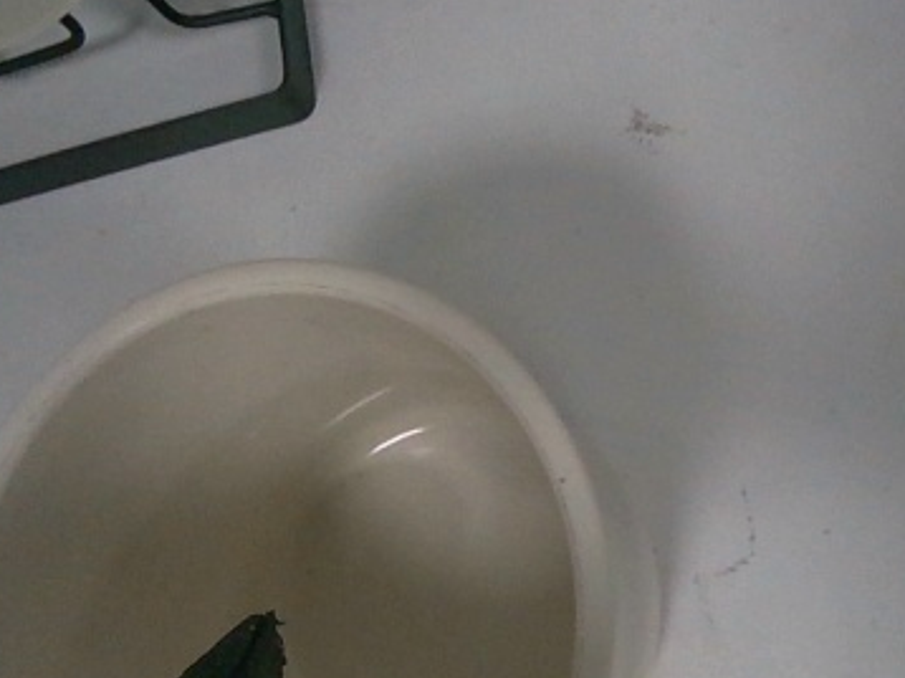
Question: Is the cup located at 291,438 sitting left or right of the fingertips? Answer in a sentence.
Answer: To line up with the cup located at 291,438, the gripper must shift left.

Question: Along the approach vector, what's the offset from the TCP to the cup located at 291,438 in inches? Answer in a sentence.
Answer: Looking down the gripper's axis, the fingertips are behind the cup located at 291,438 by 4.1 inches.

